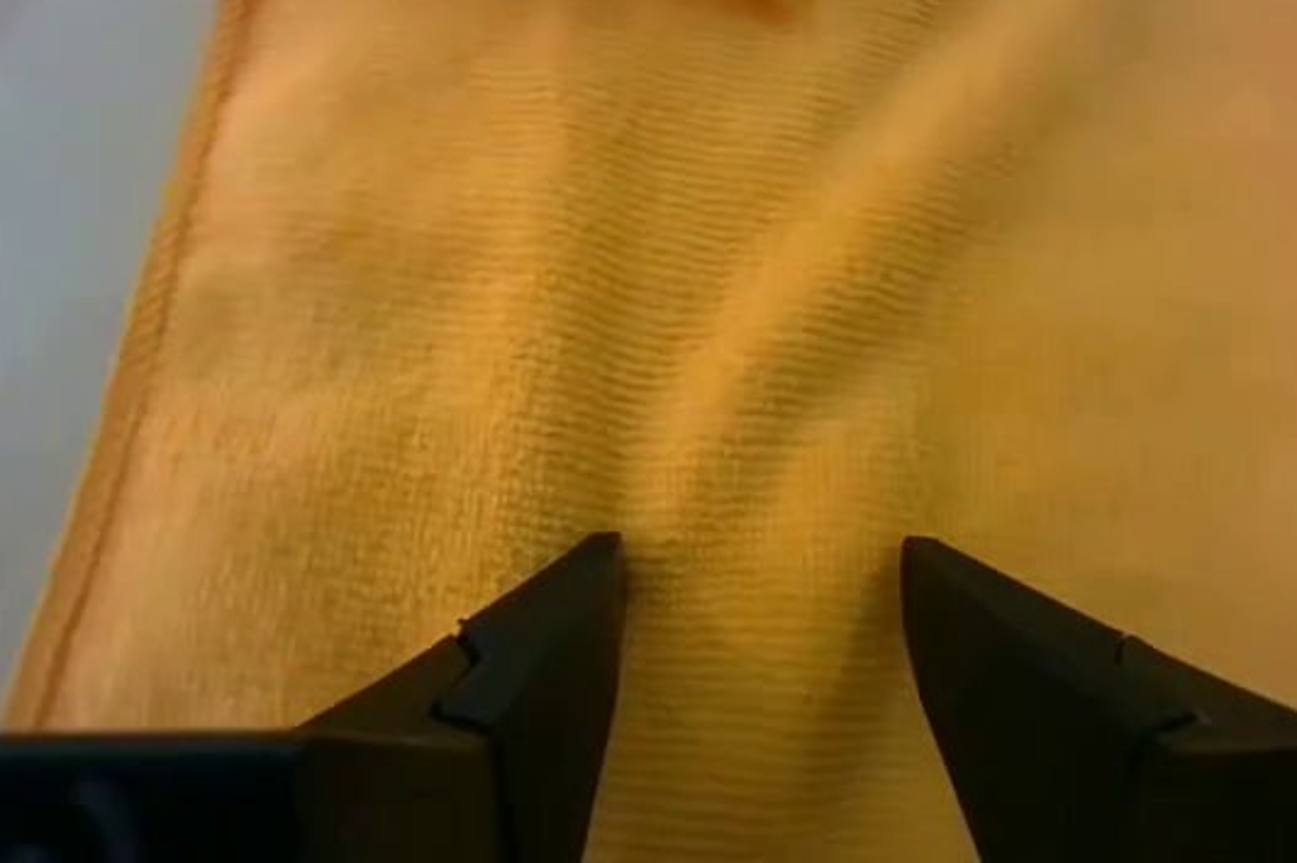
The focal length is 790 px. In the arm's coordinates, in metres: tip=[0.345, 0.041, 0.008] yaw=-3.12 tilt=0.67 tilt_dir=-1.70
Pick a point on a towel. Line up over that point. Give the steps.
Towel: at (769, 276)
Spot straight below the gripper: (764, 569)
Offset right in the picture ≈ 0.001 m
Offset up in the picture ≈ 0.044 m
Picture right, in the arm's axes = (cos(yaw), sin(yaw)) = (cos(-3.12), sin(-3.12)) = (-1.000, -0.022)
Picture up, in the arm's axes = (-sin(yaw), cos(yaw)) = (0.022, -1.000)
Move = offset right · picture right + offset up · picture up = 0.001 · (-1.000, -0.022) + 0.044 · (0.022, -1.000) = (0.000, -0.044) m
New position = tip + move = (0.345, 0.041) + (0.000, -0.044) = (0.345, -0.003) m
Distance to move = √(0.000² + (-0.044)²) = 0.044 m
Lined up already (within 0.02 m)? 0.044 ≥ 0.02, so no
